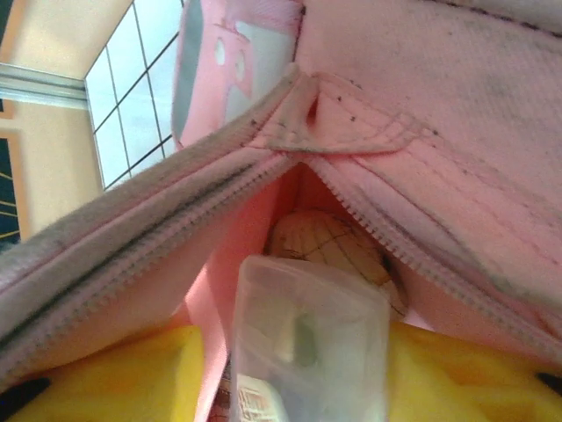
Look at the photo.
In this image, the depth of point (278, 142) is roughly 10 centimeters.
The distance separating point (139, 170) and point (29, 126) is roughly 26 centimeters.
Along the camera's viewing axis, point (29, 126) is 58 centimeters out.
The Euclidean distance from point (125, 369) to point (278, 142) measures 6 centimeters.
